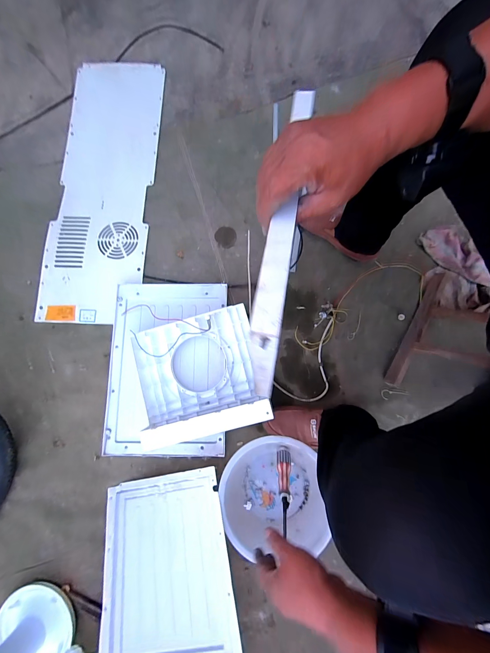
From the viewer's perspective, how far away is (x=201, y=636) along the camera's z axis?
52.2cm

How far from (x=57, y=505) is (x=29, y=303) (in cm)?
52.9

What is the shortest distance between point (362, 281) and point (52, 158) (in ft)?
3.270

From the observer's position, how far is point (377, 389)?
2.202 feet

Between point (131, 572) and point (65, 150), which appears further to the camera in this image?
point (65, 150)

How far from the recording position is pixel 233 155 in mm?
821

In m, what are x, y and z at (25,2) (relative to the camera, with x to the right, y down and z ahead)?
(-0.759, -1.125, 0.909)

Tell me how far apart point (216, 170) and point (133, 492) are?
91.8 centimetres

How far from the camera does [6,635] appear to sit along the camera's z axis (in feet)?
1.827

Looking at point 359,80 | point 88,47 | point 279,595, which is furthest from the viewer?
point 88,47

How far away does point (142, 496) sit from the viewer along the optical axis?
0.627m

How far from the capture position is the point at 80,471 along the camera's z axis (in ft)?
2.135

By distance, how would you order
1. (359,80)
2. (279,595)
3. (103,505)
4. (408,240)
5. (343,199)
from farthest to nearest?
(359,80) → (408,240) → (103,505) → (279,595) → (343,199)

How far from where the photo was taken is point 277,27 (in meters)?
0.840

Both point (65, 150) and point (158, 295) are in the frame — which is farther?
point (65, 150)

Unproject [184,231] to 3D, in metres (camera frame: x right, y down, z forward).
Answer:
(-0.173, -0.271, 0.750)

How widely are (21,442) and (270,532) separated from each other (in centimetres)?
66.2

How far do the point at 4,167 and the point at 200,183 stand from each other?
0.593 metres

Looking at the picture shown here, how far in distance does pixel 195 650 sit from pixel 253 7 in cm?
173.0

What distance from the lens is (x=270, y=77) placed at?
82.3cm

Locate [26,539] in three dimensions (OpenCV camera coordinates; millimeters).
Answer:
(-519, 505, 623)

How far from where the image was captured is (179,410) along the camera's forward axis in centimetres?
64.7
